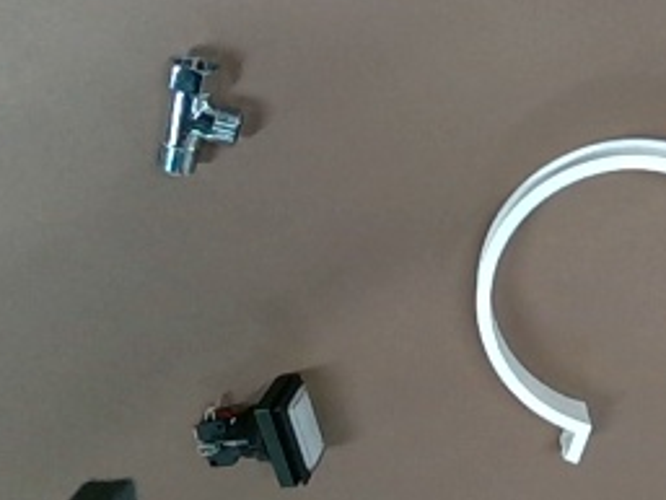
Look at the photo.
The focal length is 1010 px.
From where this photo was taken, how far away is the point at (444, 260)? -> Judging by eye, the point at (444, 260) is 21.0 inches from the camera.
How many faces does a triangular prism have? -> Five faces
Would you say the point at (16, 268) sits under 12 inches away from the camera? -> no
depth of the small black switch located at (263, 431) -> The distance from the camera to the small black switch located at (263, 431) is 21.6 inches.
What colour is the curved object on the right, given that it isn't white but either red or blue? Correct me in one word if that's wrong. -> White
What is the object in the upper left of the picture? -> It is a shiny metal T-shaped pipe fitting.
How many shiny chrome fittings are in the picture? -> Just one
